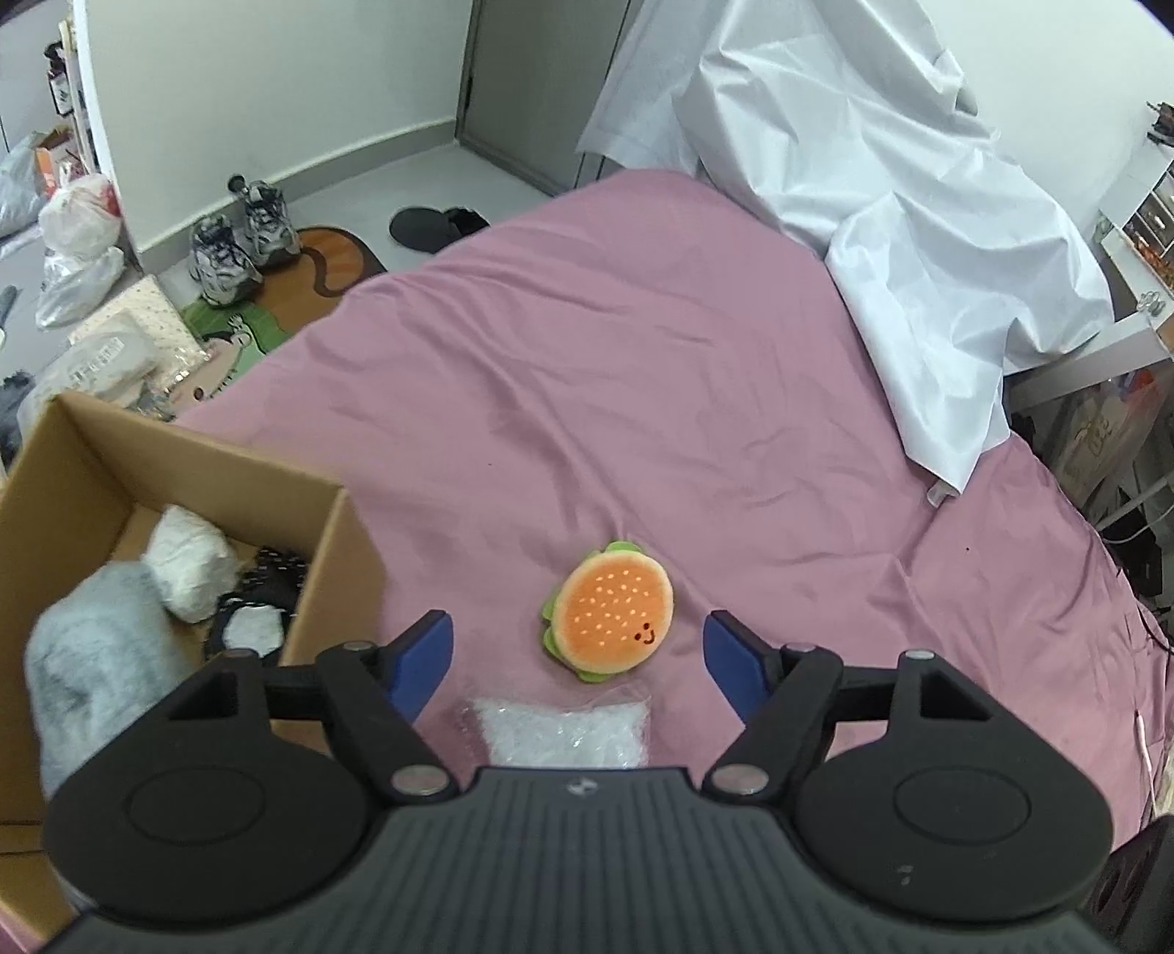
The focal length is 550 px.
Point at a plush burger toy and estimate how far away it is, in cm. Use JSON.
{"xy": [611, 611], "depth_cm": 23.1}
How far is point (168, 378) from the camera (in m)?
0.734
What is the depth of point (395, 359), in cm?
30.2
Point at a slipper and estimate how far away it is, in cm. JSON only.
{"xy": [434, 224], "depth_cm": 99.7}
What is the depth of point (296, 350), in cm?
29.5
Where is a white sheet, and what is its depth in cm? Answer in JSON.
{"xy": [881, 177], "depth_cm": 47.4}
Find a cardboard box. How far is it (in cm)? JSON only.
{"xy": [323, 558], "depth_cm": 15.2}
